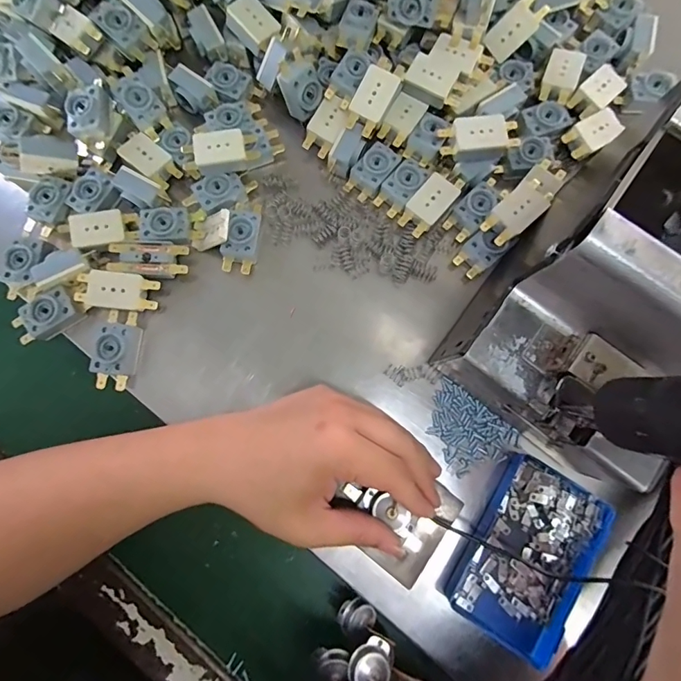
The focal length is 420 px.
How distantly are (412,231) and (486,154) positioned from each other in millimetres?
82

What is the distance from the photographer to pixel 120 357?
293 millimetres

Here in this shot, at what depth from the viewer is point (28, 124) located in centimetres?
32.3

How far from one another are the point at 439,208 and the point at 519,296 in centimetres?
10.9

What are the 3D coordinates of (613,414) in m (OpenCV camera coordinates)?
(0.118, 0.031, 0.189)

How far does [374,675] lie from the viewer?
0.279m

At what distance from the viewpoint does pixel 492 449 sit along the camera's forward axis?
318 millimetres

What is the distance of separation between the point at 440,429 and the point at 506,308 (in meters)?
0.110

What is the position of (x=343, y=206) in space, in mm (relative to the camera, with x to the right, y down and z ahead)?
(2, -113, 338)

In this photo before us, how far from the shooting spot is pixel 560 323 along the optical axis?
0.252 meters

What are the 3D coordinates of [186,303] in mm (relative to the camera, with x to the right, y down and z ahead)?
(-125, -32, 330)

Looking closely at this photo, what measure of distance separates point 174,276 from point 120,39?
0.655ft

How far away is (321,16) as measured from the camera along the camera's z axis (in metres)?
0.317

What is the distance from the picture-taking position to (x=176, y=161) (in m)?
0.320

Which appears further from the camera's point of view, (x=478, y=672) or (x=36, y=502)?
(x=478, y=672)

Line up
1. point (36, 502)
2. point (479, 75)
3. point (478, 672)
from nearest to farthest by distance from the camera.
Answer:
point (36, 502)
point (478, 672)
point (479, 75)

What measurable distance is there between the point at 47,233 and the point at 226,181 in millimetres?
149

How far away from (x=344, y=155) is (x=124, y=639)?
0.393 meters

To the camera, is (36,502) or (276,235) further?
(276,235)

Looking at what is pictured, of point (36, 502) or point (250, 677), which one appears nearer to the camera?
point (36, 502)

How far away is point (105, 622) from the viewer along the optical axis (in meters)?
0.305

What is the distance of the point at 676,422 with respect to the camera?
0.159 metres

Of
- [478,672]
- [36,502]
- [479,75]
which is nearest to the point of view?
[36,502]
